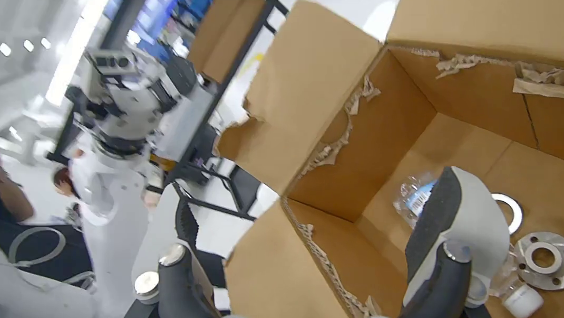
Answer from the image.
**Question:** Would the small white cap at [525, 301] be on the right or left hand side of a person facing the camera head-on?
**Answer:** Left

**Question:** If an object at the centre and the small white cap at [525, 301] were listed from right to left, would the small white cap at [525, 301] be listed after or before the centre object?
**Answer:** Before

